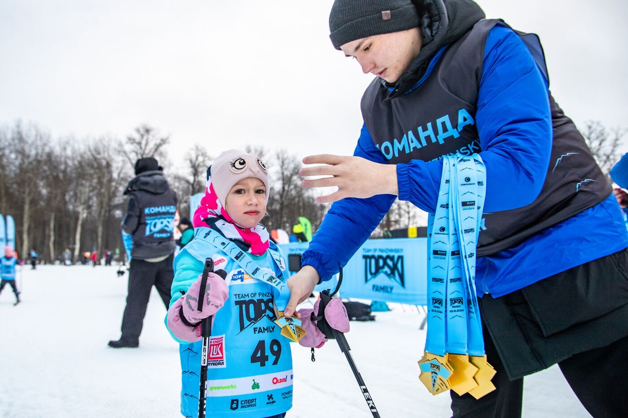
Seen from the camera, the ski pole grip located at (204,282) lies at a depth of 4.4 feet.
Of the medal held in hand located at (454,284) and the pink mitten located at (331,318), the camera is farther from the pink mitten.
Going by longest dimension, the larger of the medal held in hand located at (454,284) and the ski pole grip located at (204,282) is the medal held in hand.
